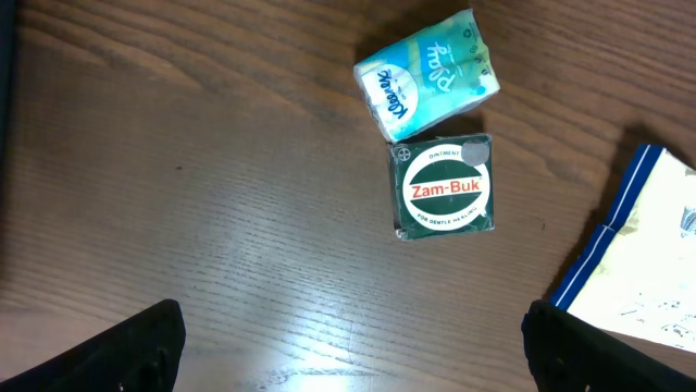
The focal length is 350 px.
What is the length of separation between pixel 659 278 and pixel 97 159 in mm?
415

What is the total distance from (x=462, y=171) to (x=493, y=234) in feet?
0.213

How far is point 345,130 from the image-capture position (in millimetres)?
238

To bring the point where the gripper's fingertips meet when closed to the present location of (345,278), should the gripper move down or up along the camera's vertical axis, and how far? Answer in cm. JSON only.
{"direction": "down", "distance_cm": 2.6}

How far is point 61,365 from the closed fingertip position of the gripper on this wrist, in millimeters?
61

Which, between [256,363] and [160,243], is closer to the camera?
[160,243]

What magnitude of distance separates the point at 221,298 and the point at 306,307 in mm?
63

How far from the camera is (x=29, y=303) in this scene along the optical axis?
0.833 feet

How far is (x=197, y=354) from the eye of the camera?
0.877ft

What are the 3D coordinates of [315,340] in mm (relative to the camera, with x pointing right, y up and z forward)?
(-27, -109, 268)

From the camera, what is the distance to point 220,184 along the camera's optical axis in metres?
0.242

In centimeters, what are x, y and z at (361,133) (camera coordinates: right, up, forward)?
(0.7, 4.3, 23.9)

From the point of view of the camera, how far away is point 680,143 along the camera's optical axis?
9.78 inches

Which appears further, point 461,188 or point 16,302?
point 16,302

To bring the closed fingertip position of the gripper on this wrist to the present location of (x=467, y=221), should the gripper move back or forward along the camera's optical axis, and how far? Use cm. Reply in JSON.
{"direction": "forward", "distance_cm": 13.3}

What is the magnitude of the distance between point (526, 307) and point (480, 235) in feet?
0.235

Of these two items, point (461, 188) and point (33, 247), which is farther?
point (33, 247)

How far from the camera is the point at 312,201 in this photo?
247 millimetres

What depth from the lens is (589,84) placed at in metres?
0.238

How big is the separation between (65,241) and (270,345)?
163mm

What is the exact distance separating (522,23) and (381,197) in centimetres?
14.7

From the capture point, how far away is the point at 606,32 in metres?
0.232

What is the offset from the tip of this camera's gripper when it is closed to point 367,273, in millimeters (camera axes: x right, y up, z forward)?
(13, -23, 164)

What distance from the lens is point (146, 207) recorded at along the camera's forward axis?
0.244 meters

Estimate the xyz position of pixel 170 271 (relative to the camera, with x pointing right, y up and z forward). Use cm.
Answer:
(-13.0, -5.4, 25.3)
